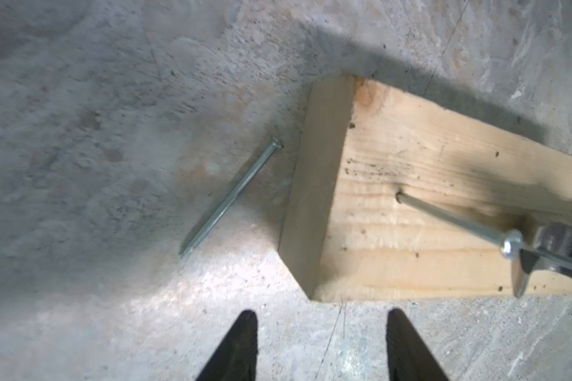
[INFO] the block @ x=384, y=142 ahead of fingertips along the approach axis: 3.9 cm.
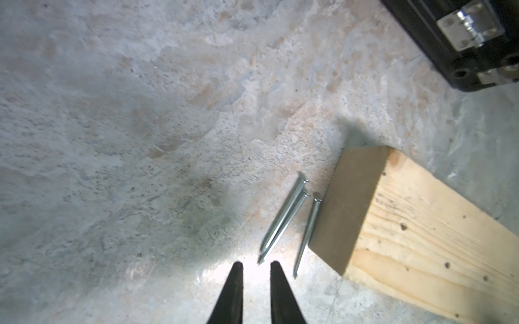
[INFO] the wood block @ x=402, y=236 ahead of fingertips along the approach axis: 2.0 cm.
